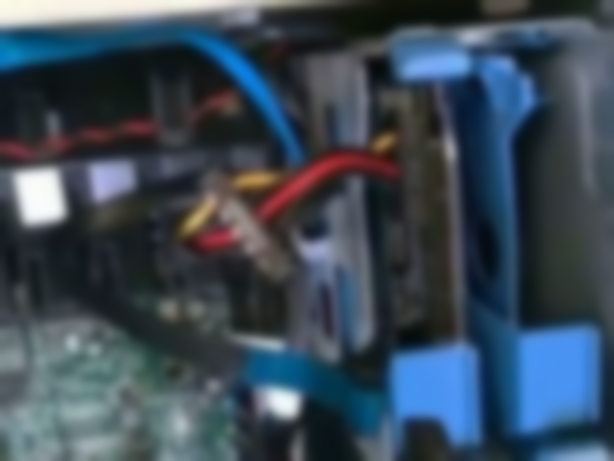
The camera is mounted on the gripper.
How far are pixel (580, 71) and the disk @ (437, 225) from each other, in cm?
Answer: roughly 6.7 cm
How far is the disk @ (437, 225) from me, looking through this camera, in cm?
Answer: roughly 21.2 cm
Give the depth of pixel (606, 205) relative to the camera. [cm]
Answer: roughly 23.7 cm
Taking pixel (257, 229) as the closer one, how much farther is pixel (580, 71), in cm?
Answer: roughly 7.8 cm
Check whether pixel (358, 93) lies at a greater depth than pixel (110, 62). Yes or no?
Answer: no
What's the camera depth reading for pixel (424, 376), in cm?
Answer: roughly 21.4 cm
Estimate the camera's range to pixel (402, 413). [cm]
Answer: roughly 21.4 cm
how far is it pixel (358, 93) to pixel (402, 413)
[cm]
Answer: roughly 7.9 cm
